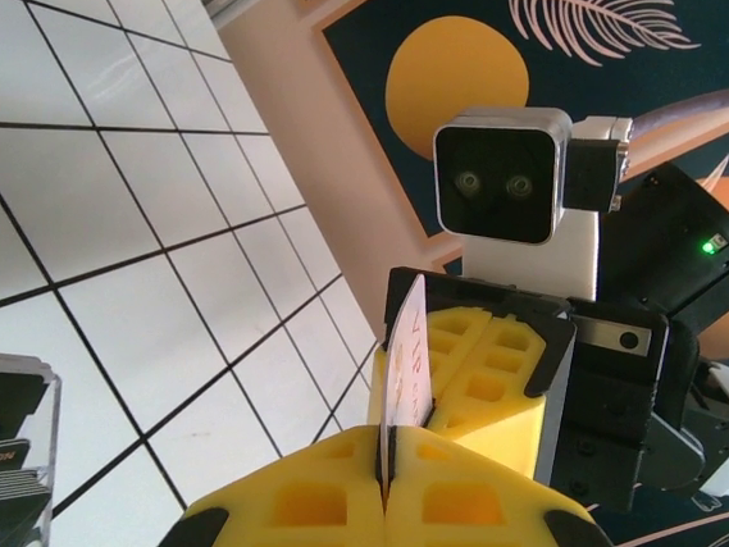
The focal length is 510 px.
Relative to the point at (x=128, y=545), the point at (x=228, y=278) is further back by 18 centimeters.
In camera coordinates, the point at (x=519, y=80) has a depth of 62 centimeters.
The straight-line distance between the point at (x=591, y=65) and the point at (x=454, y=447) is 64 centimeters.
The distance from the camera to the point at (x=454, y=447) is 8 centimeters.
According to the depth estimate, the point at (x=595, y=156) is 16 centimeters from the camera.
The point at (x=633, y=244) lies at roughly 23 centimeters from the camera.
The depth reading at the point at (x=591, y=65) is 60 centimeters.
